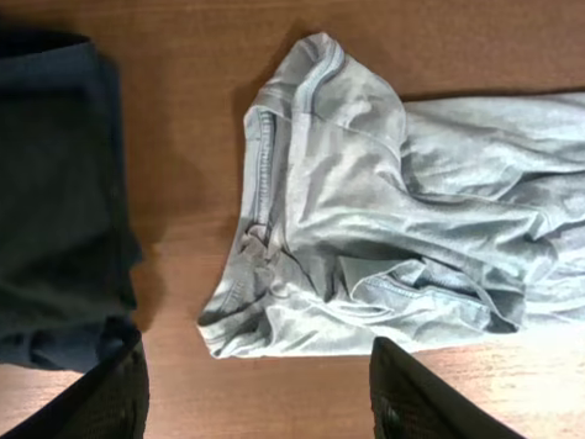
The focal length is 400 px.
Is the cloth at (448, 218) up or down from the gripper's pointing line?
down
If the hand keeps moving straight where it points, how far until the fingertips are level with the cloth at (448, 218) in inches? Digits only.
7.7
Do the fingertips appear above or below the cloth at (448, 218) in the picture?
below
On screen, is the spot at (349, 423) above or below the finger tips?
below
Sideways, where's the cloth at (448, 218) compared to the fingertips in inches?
right: 5.5
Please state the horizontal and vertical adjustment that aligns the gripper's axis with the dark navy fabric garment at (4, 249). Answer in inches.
left: 6.2, down: 2.1
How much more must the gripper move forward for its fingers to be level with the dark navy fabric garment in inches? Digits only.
5.5
